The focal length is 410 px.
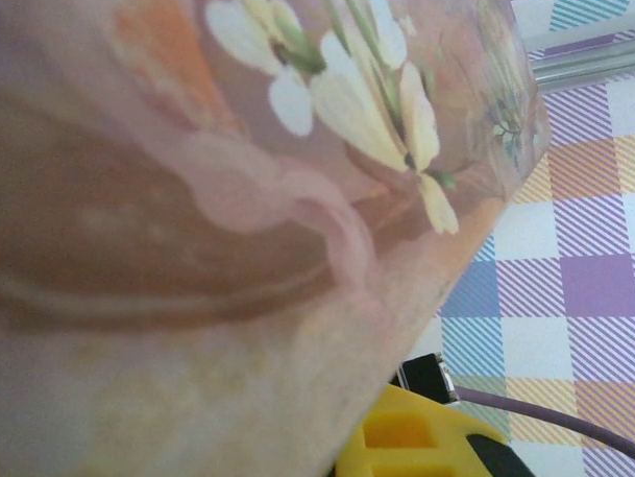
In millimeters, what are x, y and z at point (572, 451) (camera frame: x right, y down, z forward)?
(354, 295, 574)

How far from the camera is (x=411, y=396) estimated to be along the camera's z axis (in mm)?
75

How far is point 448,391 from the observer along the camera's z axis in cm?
19.6

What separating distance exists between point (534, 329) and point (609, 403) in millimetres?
128

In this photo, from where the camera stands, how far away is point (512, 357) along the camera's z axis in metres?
0.62

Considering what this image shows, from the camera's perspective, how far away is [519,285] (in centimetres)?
64.1

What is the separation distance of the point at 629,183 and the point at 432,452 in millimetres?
721

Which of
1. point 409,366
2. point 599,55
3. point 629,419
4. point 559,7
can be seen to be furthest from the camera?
point 599,55

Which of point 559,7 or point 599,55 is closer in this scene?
point 559,7

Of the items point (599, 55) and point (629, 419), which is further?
point (599, 55)

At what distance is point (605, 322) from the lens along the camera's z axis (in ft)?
1.94

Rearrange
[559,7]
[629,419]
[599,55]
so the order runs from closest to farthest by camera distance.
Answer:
[559,7], [629,419], [599,55]

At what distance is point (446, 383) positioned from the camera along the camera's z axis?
198mm

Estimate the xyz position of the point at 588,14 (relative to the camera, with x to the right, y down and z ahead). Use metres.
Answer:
(0.349, -0.289, 0.531)

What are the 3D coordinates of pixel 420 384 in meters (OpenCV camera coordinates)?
(0.049, 0.070, 0.197)

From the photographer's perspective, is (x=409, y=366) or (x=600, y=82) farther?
(x=600, y=82)

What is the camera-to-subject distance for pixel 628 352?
22.60 inches

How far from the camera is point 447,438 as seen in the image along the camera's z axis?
0.204 feet

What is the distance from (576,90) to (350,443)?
2.541ft

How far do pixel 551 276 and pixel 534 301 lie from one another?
0.05m

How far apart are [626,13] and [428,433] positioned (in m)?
0.68

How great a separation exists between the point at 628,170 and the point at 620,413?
0.35m

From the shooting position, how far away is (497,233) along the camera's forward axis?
2.192 feet
